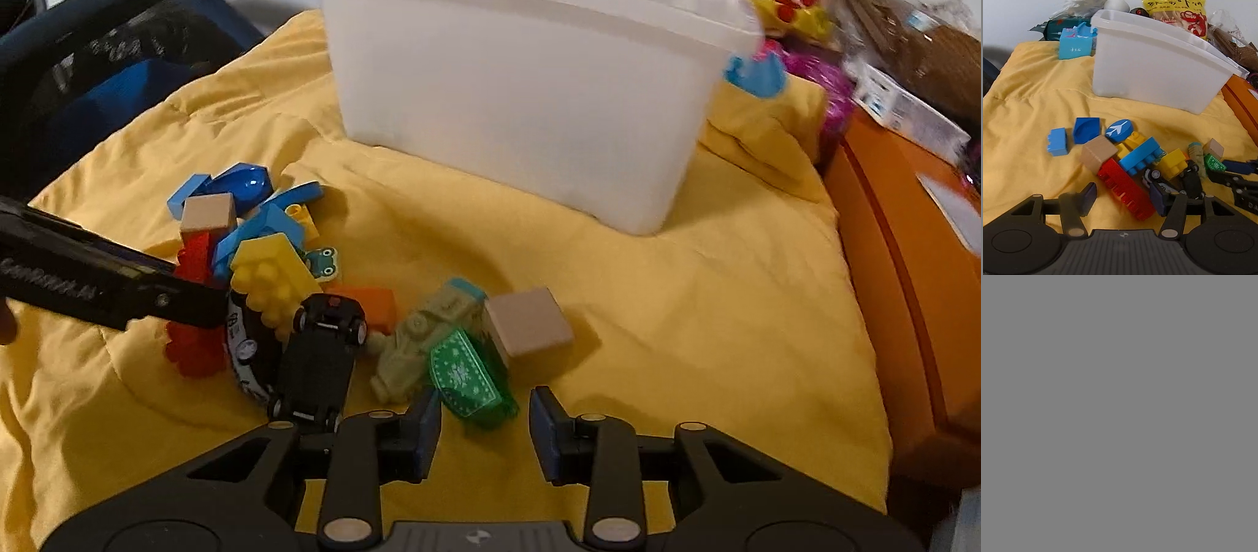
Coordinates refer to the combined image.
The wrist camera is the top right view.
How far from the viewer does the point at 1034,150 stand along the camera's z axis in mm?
174

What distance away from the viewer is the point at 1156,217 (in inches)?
6.10

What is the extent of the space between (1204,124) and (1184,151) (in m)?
0.113

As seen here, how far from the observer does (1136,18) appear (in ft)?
0.924

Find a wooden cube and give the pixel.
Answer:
(1098, 155)

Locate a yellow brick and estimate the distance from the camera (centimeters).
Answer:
(1173, 164), 16.4 centimeters

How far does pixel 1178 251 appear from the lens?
4.5 centimetres

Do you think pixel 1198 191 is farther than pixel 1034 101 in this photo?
No

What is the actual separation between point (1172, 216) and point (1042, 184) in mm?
138

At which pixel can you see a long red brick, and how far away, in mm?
[1128, 190], 152 mm

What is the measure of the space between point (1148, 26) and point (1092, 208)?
0.375 meters

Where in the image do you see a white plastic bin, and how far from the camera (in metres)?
(1154, 70), 0.231 metres

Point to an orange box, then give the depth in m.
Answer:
[1253,118], 0.311 m

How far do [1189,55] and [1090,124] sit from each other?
18.0cm

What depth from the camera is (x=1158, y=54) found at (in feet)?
0.677

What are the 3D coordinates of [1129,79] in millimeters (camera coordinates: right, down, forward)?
(14, -95, 249)

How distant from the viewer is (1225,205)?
0.239 feet

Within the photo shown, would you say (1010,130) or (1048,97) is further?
(1048,97)

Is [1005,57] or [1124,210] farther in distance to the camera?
[1005,57]

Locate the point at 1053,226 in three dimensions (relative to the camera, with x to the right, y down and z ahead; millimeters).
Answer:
(-65, 84, 123)

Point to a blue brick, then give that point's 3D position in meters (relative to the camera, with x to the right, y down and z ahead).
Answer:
(1141,156), at (0.023, 0.021, 0.170)

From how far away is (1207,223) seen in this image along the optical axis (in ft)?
0.192

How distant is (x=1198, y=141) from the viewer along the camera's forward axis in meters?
0.252
